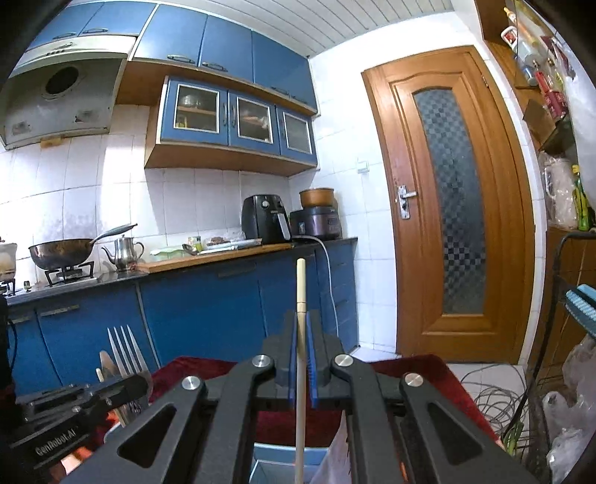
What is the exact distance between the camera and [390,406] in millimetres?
63

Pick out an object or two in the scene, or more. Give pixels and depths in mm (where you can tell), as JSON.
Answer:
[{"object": "wooden door", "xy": [450, 208], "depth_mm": 971}, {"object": "cream chopstick", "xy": [301, 283], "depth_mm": 142}, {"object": "blue box", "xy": [287, 459]}]

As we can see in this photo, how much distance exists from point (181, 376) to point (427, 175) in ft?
4.24

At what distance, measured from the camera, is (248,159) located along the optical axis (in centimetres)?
120.1

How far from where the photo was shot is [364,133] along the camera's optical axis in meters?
1.26

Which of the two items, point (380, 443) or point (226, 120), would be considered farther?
point (226, 120)

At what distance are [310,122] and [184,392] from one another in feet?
5.82

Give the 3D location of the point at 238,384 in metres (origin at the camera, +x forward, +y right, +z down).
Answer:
(0.065, -0.020, 0.041)

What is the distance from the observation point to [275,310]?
3.159ft

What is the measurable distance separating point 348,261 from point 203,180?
1.02 m

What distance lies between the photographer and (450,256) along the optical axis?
3.312 ft

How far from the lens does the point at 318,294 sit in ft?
3.87

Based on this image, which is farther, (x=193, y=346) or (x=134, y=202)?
(x=134, y=202)

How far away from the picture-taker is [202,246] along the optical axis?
1.13 m

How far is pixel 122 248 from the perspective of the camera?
817 mm

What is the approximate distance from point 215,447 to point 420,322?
1.35 metres

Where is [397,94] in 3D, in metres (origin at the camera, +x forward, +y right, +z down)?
(0.988, 0.575, -0.957)

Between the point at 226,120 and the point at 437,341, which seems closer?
the point at 226,120
